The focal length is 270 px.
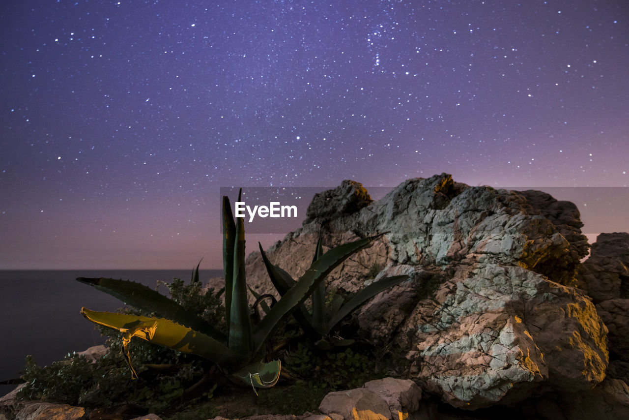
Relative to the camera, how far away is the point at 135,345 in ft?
8.76

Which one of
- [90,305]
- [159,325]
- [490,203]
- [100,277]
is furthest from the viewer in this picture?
[490,203]

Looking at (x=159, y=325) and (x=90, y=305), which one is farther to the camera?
(x=90, y=305)

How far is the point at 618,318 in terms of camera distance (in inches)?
130

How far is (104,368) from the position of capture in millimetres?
2688

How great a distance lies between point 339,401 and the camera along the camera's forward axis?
215 centimetres

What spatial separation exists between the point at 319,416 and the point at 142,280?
2056mm

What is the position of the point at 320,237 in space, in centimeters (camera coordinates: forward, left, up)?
(365, -8, -38)

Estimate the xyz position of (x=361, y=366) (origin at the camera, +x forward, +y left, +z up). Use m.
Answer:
(3.12, -0.55, -1.82)

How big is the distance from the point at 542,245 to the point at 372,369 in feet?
7.95

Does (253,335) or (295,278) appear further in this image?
(295,278)

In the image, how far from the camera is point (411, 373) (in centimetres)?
276

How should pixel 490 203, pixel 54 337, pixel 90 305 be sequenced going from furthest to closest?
1. pixel 54 337
2. pixel 490 203
3. pixel 90 305

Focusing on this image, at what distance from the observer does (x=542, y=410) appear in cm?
288

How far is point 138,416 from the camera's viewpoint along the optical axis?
203 centimetres

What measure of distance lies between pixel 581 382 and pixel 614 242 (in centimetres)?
322

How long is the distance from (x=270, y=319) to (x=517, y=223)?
3243 mm

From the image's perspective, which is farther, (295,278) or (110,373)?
(295,278)

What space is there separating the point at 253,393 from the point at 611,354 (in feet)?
13.7

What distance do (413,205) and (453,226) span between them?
3.58ft

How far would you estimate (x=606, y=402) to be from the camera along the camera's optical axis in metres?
2.69

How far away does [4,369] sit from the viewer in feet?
13.1

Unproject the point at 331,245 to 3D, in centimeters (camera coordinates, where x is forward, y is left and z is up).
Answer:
(598, -39, -80)
